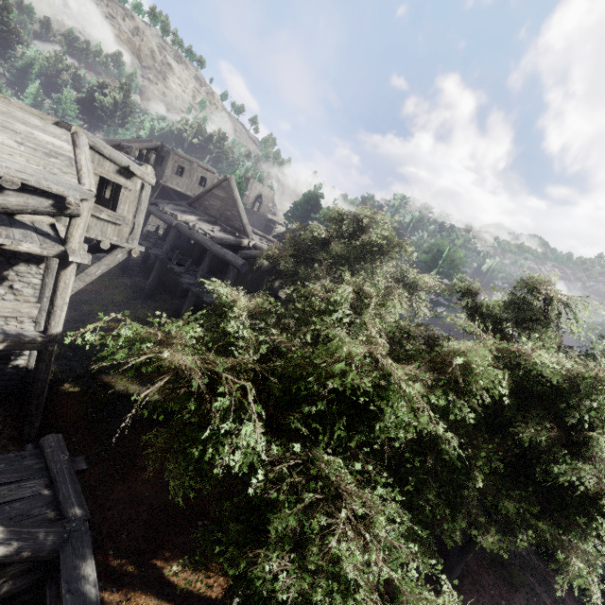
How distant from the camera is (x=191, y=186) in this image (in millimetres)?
29094

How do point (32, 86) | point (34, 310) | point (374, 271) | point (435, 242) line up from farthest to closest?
point (32, 86) → point (435, 242) → point (374, 271) → point (34, 310)

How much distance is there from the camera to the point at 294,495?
11.5 ft

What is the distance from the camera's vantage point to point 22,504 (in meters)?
5.02

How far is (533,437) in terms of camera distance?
4719 mm

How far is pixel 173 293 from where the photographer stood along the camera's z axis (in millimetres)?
21203

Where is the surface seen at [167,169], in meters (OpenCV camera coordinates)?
(-12.06, -11.89, 27.08)

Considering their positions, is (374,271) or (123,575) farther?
(374,271)

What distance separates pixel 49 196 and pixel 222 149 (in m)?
81.0

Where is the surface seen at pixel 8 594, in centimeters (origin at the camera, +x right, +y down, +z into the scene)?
(-420, 416, 432)

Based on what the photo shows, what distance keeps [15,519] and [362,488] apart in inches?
215

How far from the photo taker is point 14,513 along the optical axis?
4.85 meters

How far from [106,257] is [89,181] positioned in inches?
145

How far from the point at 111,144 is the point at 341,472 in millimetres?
33729

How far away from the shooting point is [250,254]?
15.4m

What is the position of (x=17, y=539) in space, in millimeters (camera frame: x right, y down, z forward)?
(-3850, 3199, 4086)

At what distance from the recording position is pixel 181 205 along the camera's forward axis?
74.9ft

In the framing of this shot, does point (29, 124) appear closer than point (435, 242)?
Yes

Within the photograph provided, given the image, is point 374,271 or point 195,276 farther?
point 195,276

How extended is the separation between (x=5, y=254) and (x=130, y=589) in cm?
965

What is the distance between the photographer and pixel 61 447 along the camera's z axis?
20.3 ft

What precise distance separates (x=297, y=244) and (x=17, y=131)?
10.3m

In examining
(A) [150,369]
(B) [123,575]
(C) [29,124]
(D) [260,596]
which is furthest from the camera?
(C) [29,124]
